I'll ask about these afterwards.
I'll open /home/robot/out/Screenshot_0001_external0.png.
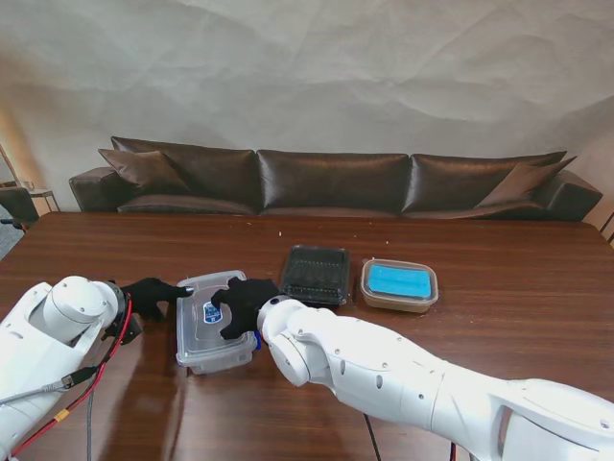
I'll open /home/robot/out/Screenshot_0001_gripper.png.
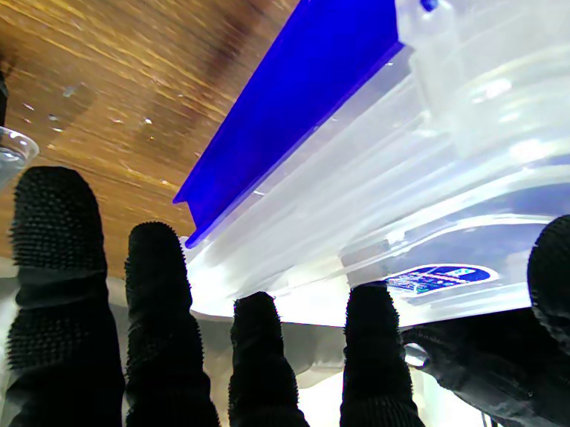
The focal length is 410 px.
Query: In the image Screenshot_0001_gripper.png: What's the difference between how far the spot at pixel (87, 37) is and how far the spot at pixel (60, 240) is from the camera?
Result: 5.7 cm
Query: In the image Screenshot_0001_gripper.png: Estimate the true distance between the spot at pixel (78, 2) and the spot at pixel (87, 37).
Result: 1.3 cm
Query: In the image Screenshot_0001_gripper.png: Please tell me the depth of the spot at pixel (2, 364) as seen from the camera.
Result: 36.4 cm
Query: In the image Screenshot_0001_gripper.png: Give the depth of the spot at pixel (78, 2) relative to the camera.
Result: 11.6 cm
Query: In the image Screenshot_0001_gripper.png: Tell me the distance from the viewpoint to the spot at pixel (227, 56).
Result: 13.9 cm
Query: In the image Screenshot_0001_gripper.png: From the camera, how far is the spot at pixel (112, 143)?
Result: 18.1 cm
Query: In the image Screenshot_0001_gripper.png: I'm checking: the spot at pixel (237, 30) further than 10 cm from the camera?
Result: yep
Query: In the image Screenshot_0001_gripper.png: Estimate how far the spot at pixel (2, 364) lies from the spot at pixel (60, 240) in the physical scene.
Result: 40.2 cm
